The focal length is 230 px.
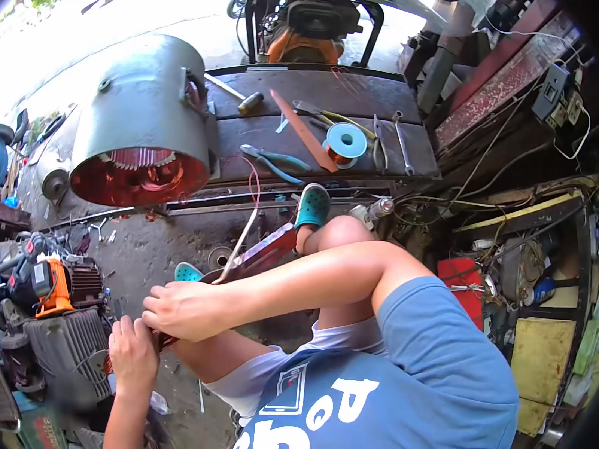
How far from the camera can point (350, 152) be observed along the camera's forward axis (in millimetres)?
530

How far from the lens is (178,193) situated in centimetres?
47.4

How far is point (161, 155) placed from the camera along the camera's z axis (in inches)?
18.41

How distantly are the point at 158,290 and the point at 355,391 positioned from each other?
319mm

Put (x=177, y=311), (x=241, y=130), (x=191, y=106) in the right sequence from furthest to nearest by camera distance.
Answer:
(x=241, y=130) → (x=191, y=106) → (x=177, y=311)

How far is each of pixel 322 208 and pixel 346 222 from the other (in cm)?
41.8

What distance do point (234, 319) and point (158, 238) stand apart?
2.551 ft

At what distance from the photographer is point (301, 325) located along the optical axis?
83.8 centimetres

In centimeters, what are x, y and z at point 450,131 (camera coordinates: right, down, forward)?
(51.5, -31.3, 61.0)

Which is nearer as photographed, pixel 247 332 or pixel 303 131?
pixel 303 131

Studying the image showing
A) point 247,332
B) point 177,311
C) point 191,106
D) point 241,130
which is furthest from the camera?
point 247,332

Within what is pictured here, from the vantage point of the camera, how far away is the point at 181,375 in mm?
743

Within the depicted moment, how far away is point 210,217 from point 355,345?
73.3 centimetres

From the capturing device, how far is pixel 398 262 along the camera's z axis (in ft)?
0.949

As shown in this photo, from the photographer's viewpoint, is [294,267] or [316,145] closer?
[294,267]

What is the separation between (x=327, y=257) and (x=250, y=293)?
0.354ft

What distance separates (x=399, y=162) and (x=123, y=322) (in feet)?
2.440

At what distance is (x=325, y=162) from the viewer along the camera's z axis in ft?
1.883

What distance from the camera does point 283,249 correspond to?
403 mm

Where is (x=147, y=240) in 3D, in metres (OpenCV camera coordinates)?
(-0.657, 0.066, 0.843)

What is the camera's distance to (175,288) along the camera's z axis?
28.2cm

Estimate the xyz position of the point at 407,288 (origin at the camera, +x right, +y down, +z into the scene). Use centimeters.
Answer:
(13.5, 7.8, 25.8)

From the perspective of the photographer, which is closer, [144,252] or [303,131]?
[303,131]
